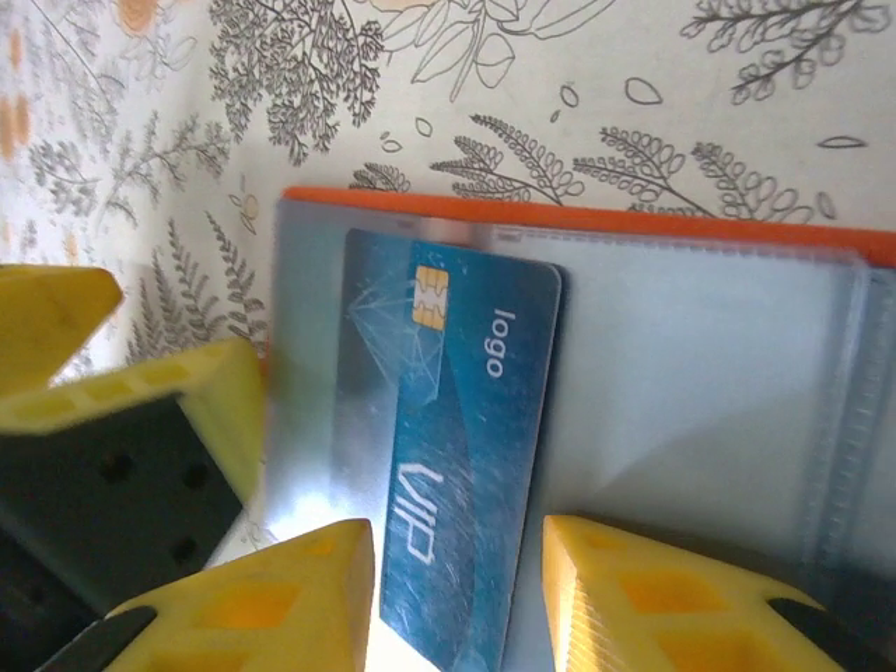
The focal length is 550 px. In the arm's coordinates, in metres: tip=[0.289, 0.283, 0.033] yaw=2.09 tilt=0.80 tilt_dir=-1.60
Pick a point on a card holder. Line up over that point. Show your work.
Card holder: pixel (630, 224)
Going straight down, the gripper lands at: (502, 521)
Error right in the picture ≈ 0.023 m
Error up in the picture ≈ 0.054 m
Picture right, in the arm's axes = (cos(yaw), sin(yaw)) = (cos(2.09), sin(2.09)) = (-0.496, 0.868)
Picture up, in the arm's axes = (-sin(yaw), cos(yaw)) = (-0.868, -0.496)
Move = error right * picture right + error up * picture up = 0.023 * (-0.496, 0.868) + 0.054 * (-0.868, -0.496) = (-0.058, -0.007) m
Target = tip + move = (0.289, 0.283) + (-0.058, -0.007) = (0.231, 0.276) m
Distance to move = sqrt((-0.058)^2 + (-0.007)^2) = 0.058 m
Lined up to begin with (within 0.02 m)? 0.058 >= 0.02, so no
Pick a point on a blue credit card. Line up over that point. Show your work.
Blue credit card: pixel (462, 406)
Going straight down, the gripper lands at: (502, 521)
Error right in the picture ≈ -0.008 m
Error up in the picture ≈ 0.022 m
Picture right, in the arm's axes = (cos(yaw), sin(yaw)) = (cos(2.09), sin(2.09)) = (-0.496, 0.868)
Picture up, in the arm's axes = (-sin(yaw), cos(yaw)) = (-0.868, -0.496)
Move = error right * picture right + error up * picture up = -0.008 * (-0.496, 0.868) + 0.022 * (-0.868, -0.496) = (-0.015, -0.018) m
Target = tip + move = (0.289, 0.283) + (-0.015, -0.018) = (0.274, 0.265) m
Distance to move = sqrt((-0.015)^2 + (-0.018)^2) = 0.023 m
Lined up to begin with (within 0.02 m)? 0.023 >= 0.02, so no
